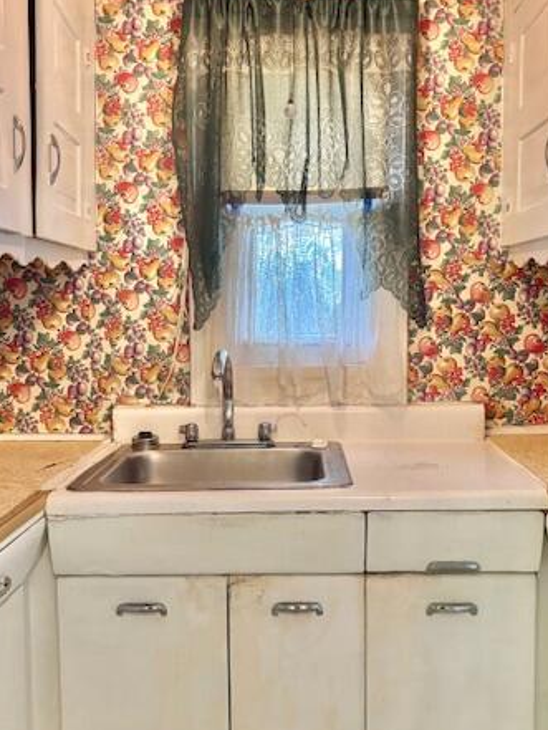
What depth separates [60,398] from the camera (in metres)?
2.32

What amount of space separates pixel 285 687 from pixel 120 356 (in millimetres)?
1090

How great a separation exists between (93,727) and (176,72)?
1769mm

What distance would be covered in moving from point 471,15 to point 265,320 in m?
1.10

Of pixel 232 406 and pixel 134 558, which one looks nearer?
pixel 134 558

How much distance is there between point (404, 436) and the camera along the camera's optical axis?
2267mm

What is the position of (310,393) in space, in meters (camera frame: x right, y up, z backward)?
(0.11, -0.08, -2.28)

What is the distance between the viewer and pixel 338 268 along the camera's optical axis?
2.24 metres

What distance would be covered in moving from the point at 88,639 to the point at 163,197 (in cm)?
126

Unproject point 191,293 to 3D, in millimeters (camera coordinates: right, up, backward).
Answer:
(-244, 211, -2256)

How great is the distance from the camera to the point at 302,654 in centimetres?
169

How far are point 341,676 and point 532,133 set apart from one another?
144cm

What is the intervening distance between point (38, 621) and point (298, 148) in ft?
4.65

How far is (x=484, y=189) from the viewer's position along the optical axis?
227 centimetres

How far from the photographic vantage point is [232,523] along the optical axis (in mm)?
1653

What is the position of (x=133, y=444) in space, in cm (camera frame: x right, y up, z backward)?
(-41, -23, -222)

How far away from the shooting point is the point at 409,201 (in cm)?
220

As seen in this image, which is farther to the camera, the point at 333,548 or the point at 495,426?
the point at 495,426

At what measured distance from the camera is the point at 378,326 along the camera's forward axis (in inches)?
89.4

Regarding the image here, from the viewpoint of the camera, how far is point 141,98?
228 cm
